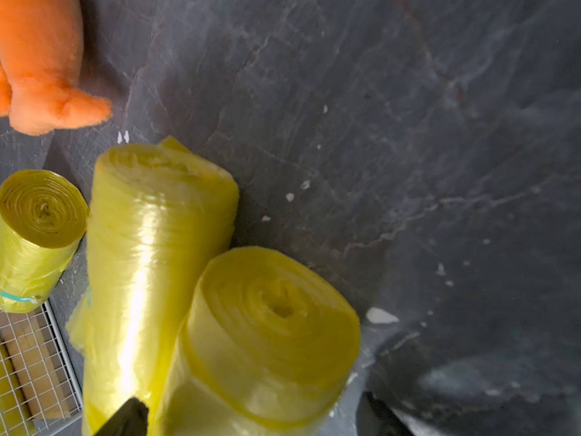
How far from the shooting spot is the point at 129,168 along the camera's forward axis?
3.54 inches

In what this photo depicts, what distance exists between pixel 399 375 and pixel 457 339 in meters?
0.021

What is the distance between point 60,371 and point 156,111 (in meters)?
0.268

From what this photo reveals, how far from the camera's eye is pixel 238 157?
11.8cm

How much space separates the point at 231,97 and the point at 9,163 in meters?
0.289

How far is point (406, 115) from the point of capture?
0.086m

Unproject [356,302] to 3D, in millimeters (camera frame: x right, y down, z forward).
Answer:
(21, 26, 101)

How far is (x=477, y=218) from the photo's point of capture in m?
0.081

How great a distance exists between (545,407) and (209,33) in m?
0.147

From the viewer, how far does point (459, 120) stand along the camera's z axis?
0.080m

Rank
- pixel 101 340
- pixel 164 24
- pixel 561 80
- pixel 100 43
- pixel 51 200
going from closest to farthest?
pixel 561 80, pixel 101 340, pixel 164 24, pixel 100 43, pixel 51 200

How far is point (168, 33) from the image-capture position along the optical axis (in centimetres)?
12.8

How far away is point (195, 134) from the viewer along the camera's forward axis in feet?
0.421

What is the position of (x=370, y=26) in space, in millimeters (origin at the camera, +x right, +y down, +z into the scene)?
(21, -47, 87)

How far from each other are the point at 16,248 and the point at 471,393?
226 millimetres

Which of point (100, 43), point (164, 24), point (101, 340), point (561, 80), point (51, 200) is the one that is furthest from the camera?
point (51, 200)

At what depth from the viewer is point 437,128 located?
83 mm

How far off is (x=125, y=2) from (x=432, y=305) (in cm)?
17.1

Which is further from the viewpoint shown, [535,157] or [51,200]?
[51,200]

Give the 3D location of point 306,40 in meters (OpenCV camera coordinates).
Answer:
(0.004, -0.050, 0.097)

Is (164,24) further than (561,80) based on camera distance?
Yes

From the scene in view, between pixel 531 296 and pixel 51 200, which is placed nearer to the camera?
pixel 531 296

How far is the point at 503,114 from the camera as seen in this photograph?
7.6 centimetres
